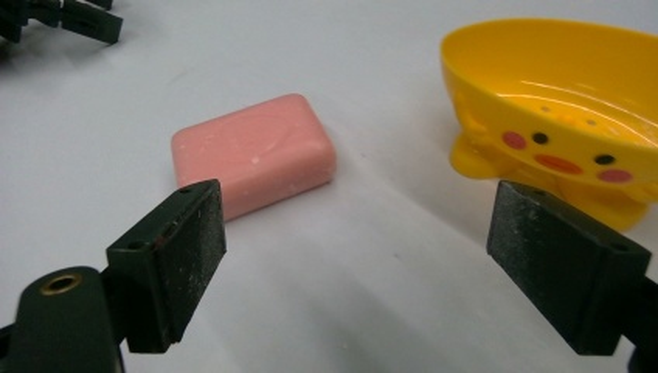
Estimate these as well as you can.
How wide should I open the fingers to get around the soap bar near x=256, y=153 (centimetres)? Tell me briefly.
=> The real-world width of the soap bar near x=256, y=153 is close to 7.5 centimetres.
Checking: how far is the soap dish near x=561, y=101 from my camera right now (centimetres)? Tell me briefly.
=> The soap dish near x=561, y=101 sits 16.6 centimetres from the camera.
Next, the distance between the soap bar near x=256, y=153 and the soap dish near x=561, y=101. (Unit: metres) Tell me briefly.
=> distance from the soap bar near x=256, y=153 to the soap dish near x=561, y=101 is roughly 0.152 metres
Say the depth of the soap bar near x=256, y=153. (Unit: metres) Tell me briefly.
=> The soap bar near x=256, y=153 has a depth from the camera of 0.163 metres.
